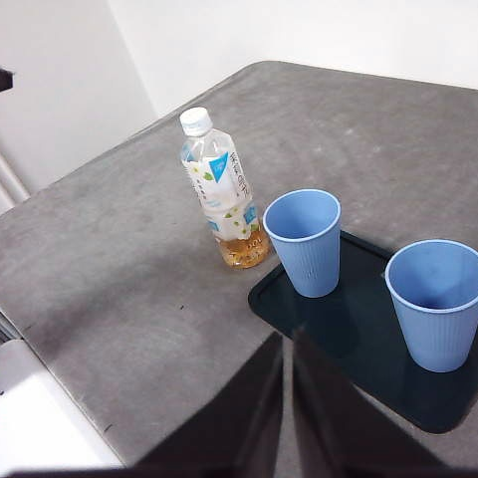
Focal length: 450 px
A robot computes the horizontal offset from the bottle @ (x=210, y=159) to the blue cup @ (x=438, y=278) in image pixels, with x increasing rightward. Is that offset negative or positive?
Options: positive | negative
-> positive
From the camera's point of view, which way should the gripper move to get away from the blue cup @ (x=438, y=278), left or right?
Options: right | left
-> left
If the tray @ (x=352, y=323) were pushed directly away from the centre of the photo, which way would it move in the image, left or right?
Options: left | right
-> right
